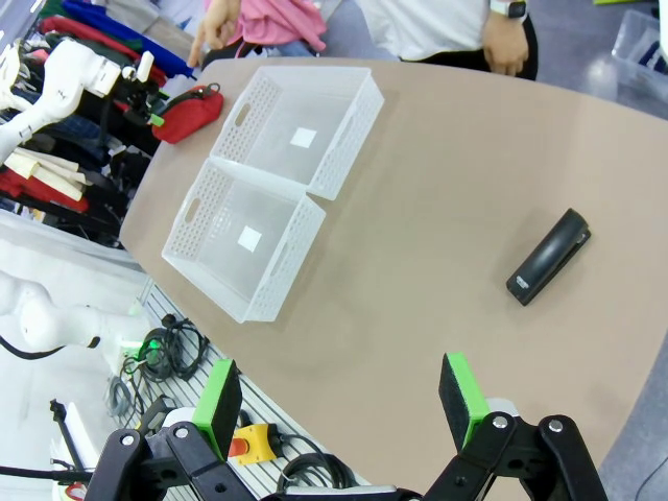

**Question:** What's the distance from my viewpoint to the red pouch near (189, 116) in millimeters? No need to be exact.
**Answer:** About 846 mm.

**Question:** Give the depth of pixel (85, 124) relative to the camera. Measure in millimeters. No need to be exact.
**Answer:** About 1457 mm.

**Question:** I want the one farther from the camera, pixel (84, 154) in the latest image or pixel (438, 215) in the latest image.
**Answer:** Pixel (84, 154) in the latest image.

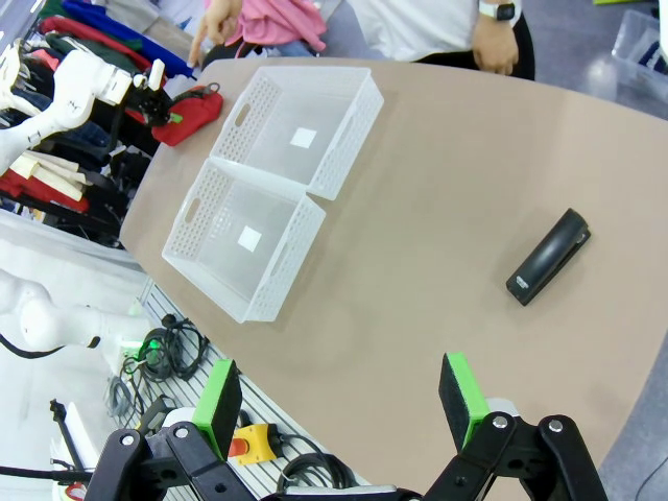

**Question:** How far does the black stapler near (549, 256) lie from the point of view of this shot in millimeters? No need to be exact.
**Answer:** About 356 mm.

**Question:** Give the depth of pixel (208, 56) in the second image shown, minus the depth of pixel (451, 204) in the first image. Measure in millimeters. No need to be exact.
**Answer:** 1644 mm.

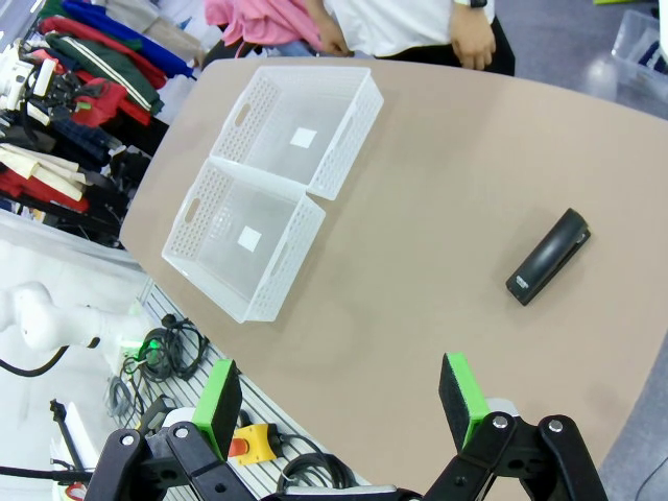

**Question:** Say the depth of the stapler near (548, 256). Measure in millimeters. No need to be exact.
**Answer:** About 356 mm.

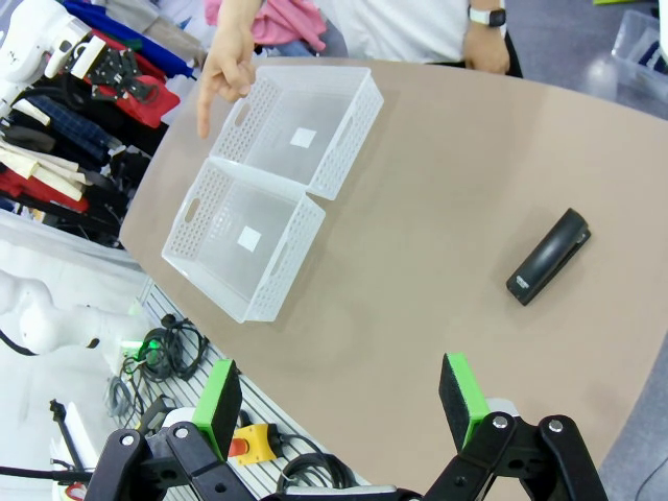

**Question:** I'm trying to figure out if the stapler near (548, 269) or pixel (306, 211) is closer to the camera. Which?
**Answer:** The stapler near (548, 269).

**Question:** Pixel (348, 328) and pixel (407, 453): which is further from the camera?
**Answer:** Pixel (348, 328).

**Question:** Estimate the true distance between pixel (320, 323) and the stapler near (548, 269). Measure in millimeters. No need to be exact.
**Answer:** About 318 mm.

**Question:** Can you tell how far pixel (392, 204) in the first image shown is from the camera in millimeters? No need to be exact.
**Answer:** About 531 mm.

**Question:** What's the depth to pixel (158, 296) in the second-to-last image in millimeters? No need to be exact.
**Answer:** About 1034 mm.

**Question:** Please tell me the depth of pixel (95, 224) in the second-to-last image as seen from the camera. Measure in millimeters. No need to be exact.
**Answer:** About 2104 mm.

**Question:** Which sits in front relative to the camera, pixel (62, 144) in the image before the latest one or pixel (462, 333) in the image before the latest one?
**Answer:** Pixel (462, 333) in the image before the latest one.

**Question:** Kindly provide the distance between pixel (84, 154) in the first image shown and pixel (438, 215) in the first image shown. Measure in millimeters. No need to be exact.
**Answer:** About 1931 mm.

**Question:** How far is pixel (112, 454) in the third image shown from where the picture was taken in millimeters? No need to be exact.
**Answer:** About 80 mm.

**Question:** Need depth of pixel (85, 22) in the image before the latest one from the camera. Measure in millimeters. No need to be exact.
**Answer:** About 1269 mm.

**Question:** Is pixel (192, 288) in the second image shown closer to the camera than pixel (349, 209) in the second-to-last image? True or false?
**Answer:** False.

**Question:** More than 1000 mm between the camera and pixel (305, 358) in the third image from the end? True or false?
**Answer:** False.

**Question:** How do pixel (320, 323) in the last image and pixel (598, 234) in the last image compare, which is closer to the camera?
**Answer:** Pixel (598, 234) in the last image.

